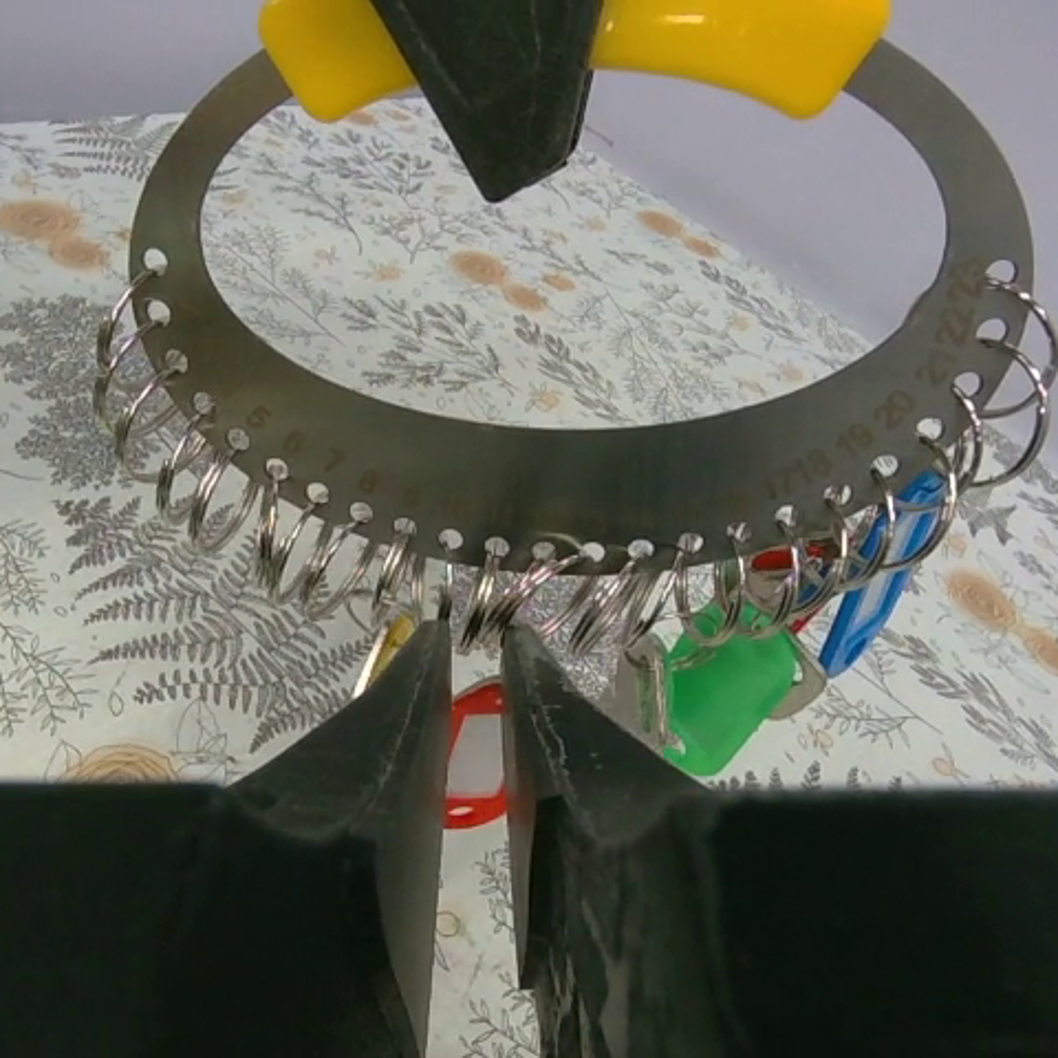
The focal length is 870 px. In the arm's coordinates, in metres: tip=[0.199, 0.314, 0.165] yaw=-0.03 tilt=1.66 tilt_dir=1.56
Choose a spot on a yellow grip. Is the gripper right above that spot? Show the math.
Yellow grip: pixel (785, 54)
Where the gripper would land: (473, 646)
Gap right in the image: about 0.021 m
Gap up in the image: about 0.030 m
Image right, in the arm's axes = (cos(yaw), sin(yaw)) = (cos(-0.03), sin(-0.03)) = (1.000, -0.030)
Image up, in the arm's axes = (-sin(yaw), cos(yaw)) = (0.030, 1.000)
Move = gap right * image right + gap up * image up = 0.021 * (1.000, -0.030) + 0.030 * (0.030, 1.000) = (0.022, 0.029) m
Goal = tip + move = (0.199, 0.314) + (0.022, 0.029) = (0.221, 0.343) m
Length of the move = sqrt(0.022^2 + 0.029^2) = 0.036 m
Lined up (within 0.02 m)? 0.036 >= 0.02, so no
